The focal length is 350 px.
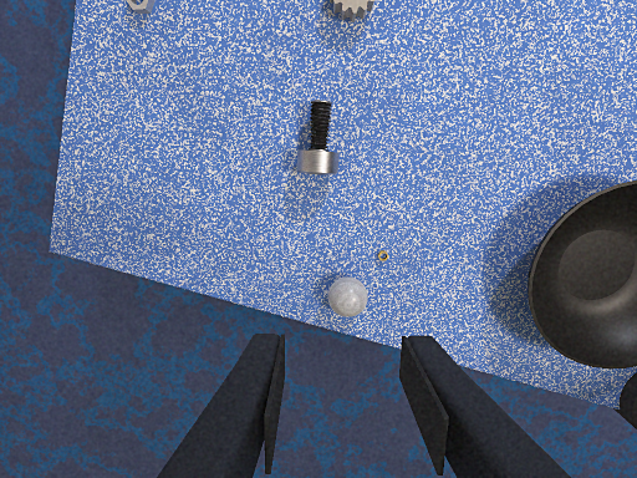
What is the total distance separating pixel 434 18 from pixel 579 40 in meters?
0.129

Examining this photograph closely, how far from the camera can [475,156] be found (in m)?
0.336

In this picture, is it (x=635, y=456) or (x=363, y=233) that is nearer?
(x=363, y=233)

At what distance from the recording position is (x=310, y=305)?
1.236 ft

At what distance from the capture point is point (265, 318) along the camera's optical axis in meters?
1.119

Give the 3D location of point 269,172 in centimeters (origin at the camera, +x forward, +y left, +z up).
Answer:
(34.4, 4.8, 6.5)

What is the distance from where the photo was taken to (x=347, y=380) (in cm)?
116.6

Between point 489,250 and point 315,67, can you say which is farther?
point 489,250

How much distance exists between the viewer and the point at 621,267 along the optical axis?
0.354 meters

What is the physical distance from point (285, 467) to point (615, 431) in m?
1.133

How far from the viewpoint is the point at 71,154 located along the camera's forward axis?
1.131ft

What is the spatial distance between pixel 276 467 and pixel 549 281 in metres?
1.244

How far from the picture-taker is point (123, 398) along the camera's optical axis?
1203mm

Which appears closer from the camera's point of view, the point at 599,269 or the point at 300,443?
the point at 599,269

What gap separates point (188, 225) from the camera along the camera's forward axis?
359 millimetres

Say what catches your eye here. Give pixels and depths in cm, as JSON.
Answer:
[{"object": "ball", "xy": [347, 296], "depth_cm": 33.2}, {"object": "bolt", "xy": [319, 151], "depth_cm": 30.2}, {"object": "bowl", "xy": [590, 280], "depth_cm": 35.9}]

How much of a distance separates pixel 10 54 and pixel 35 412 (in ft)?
3.763

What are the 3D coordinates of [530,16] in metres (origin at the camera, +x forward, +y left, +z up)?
(0.307, -0.185, 0.194)
